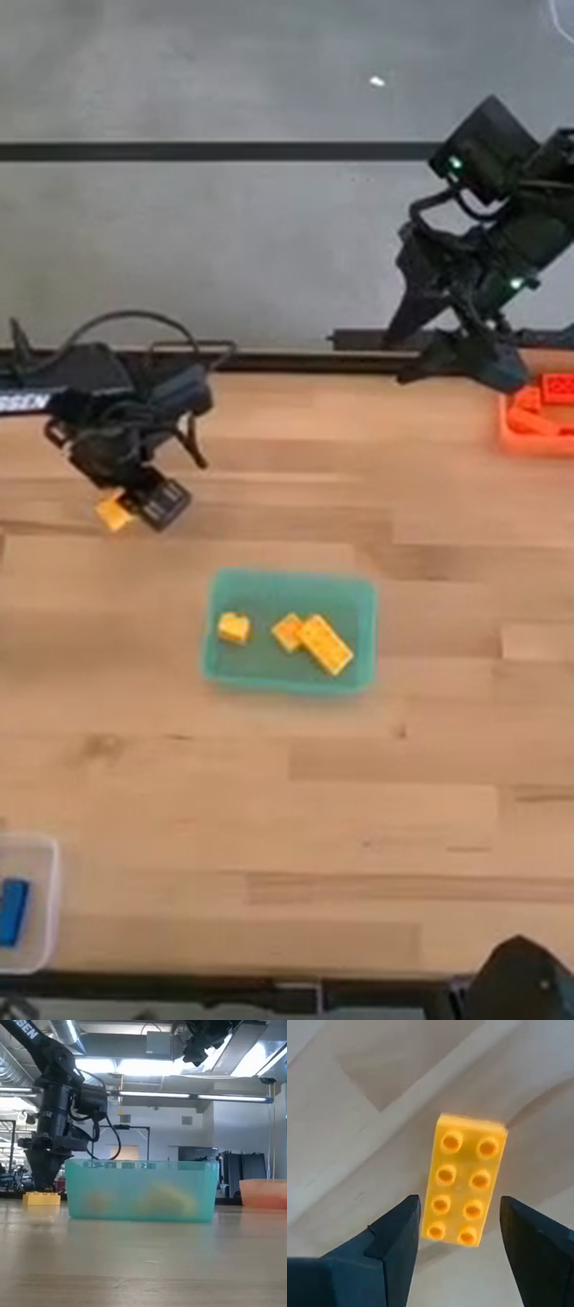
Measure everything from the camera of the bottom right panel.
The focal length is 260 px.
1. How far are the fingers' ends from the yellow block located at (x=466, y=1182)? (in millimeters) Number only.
16
